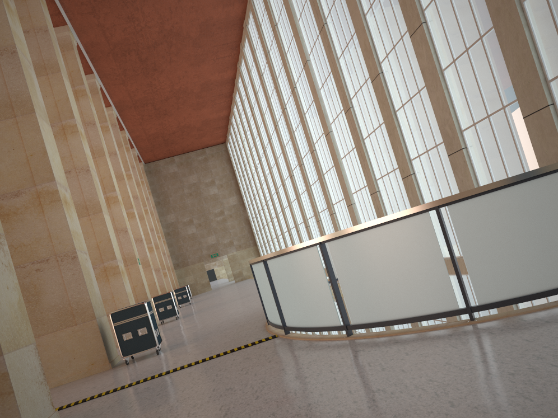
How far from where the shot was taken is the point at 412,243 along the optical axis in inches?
283

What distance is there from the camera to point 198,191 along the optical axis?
6228 cm

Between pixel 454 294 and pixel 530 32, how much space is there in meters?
6.14

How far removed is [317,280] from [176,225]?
54.3 meters

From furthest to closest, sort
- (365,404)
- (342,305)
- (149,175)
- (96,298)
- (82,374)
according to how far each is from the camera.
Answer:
(149,175) → (96,298) → (82,374) → (342,305) → (365,404)

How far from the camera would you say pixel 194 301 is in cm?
4235

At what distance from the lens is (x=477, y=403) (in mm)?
4051

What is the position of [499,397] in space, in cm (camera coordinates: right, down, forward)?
(184, 157, 404)

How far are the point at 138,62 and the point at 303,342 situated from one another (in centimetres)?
3080

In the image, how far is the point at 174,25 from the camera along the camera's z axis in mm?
31754

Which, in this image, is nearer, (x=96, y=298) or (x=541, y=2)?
(x=541, y=2)

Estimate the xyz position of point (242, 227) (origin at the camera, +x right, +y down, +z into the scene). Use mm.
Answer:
(-4552, 2348, 62478)

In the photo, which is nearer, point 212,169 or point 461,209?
point 461,209

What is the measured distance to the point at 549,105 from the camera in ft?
32.3

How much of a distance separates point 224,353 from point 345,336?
3.15 m

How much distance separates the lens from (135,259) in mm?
27057

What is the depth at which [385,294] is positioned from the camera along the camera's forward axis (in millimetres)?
7561

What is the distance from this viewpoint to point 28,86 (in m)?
14.7

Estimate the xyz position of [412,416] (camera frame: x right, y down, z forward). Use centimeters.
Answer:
(116, 180, 420)

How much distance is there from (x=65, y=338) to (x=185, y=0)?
72.6 feet

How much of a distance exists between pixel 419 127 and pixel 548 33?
18.8 feet

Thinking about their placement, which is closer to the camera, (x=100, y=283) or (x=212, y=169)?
(x=100, y=283)

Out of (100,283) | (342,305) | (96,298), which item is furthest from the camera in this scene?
(100,283)
